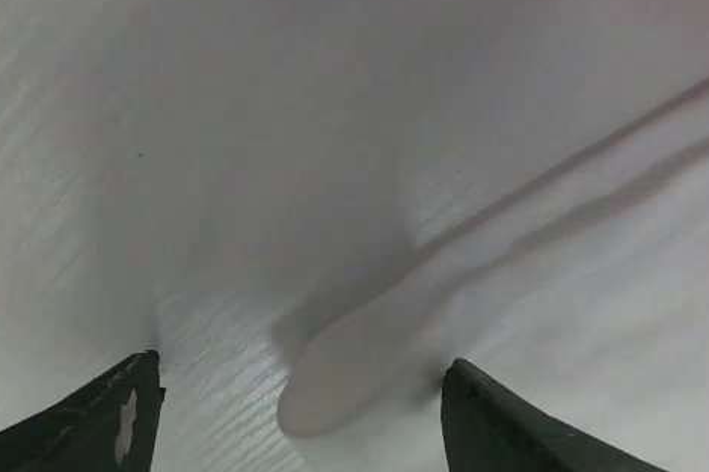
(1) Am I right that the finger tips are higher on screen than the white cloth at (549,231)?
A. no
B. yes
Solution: A
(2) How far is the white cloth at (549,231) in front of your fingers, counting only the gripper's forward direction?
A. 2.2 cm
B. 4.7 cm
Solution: A
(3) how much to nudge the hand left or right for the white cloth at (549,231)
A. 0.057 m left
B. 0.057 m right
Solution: B
